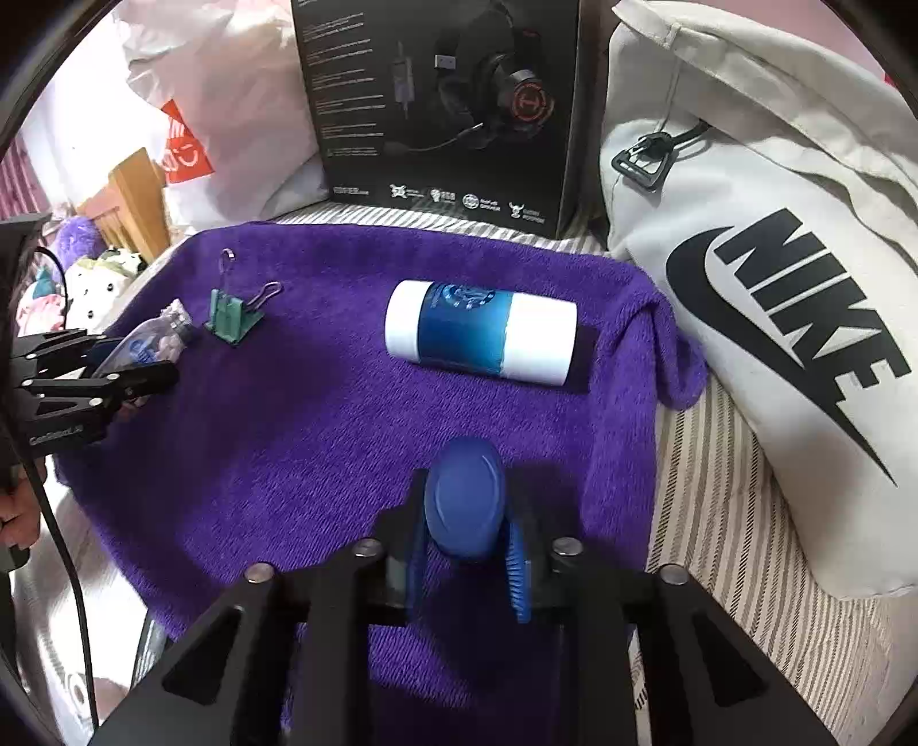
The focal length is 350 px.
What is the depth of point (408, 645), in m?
0.093
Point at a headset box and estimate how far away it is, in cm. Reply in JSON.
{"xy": [447, 107], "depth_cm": 17.0}
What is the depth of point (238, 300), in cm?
16.4
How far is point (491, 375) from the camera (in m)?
0.148
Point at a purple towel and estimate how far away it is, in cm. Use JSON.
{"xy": [275, 451], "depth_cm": 13.5}
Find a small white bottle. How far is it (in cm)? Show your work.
Position in the image: (495, 333)
Edge pixels: (387, 313), (573, 345)
Size in the image = √((573 - 387)² + (345 - 313)²) = 189 px
Actual size ≈ 7.3 cm
Distance = focal length · actual size / size in the image = 350 · 7.3 / 189 = 13.5 cm
